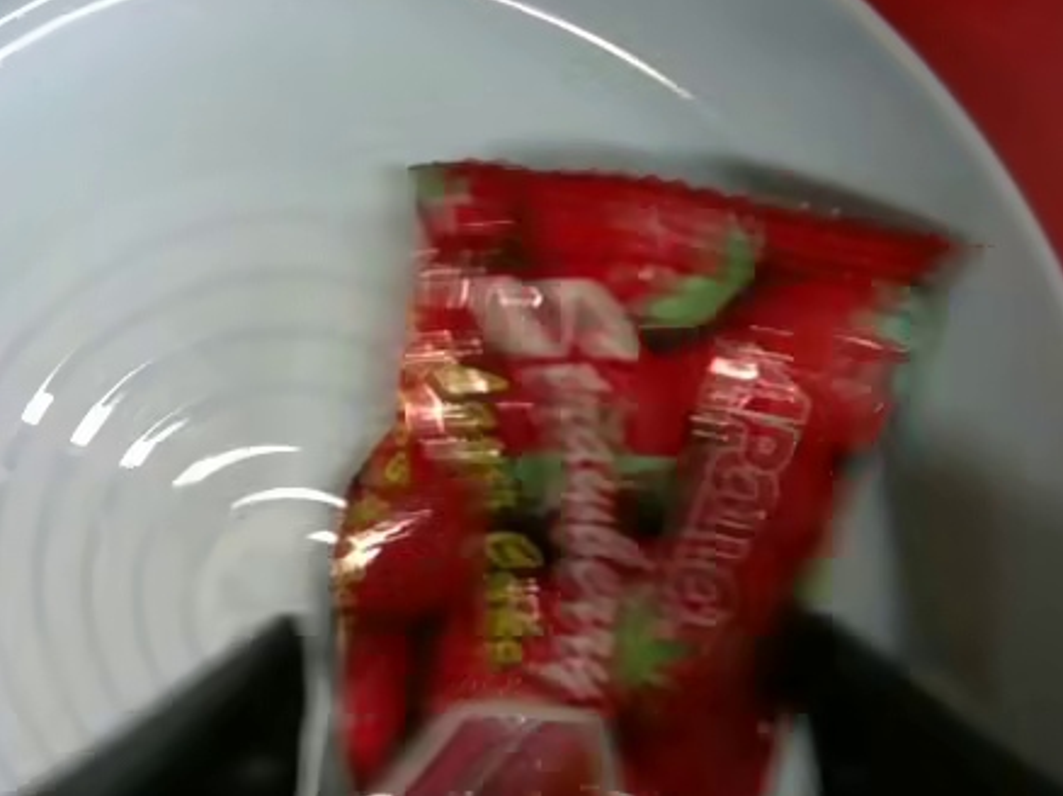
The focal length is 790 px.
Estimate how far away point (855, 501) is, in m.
0.094
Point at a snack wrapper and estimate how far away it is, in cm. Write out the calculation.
Pixel: (661, 348)
Edges: (367, 463), (811, 556)
Size in the image = √((811 - 367)² + (556 - 463)²) = 454 px
Real size ≈ 5.2 cm
Depth = focal length · real size / size in the image = 790 · 5.2 / 454 = 9.0 cm
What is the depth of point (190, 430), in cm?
9.9
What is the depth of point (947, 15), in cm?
9.1
